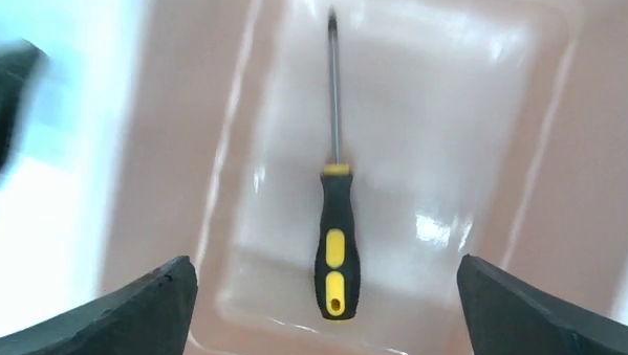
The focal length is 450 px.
how far is it the surface at (506, 160) to the surface at (386, 31)
=> 11.9 centimeters.
distance camera the surface at (605, 109)
=> 29.4 centimeters.
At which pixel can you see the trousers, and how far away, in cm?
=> Not in this picture.
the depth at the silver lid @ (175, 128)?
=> Not visible.
At which pixel can you see the bin, and how far away, in cm?
=> (185, 145), 32.9 centimeters
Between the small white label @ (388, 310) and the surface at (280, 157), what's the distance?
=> Not visible.
